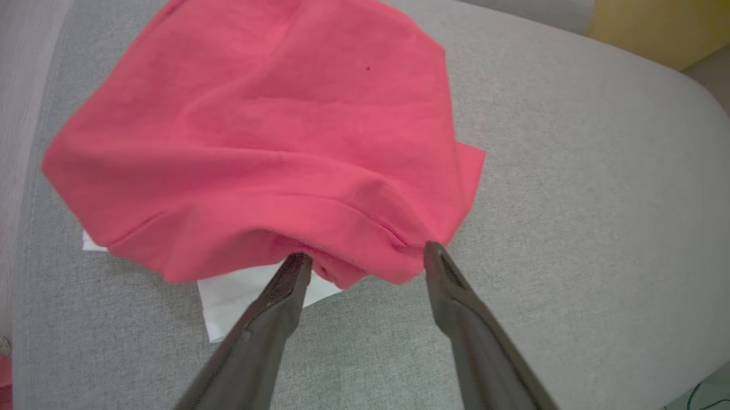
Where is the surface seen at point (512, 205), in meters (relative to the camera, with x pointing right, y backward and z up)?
(0.162, -0.312, 0.000)

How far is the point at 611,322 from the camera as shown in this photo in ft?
1.023

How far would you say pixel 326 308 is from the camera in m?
0.208

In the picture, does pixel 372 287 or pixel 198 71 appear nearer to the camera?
pixel 198 71

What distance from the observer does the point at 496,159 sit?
1.043 ft

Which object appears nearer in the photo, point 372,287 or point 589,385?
point 372,287

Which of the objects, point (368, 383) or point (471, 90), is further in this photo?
point (471, 90)

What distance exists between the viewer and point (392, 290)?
229 millimetres

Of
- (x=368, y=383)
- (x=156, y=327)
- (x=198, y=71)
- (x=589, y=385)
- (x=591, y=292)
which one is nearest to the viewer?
(x=198, y=71)

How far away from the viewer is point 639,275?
1.170ft

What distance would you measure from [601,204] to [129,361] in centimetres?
50.1

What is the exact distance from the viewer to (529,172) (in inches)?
13.08

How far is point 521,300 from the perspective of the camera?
27.4cm

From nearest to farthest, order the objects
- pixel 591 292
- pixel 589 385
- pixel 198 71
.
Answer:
pixel 198 71
pixel 589 385
pixel 591 292

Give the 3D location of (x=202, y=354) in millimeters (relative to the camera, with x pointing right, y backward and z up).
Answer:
(-101, -176, -93)

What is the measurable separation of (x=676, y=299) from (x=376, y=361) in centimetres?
45.1

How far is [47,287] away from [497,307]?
33.5 centimetres

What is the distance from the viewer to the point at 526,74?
12.46 inches

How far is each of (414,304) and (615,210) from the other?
1.092 ft

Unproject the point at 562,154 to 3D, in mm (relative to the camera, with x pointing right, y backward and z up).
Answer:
(247, -353, 64)

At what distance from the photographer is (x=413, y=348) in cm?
22.1

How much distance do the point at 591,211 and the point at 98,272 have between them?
19.23 inches

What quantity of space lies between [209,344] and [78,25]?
0.299 metres
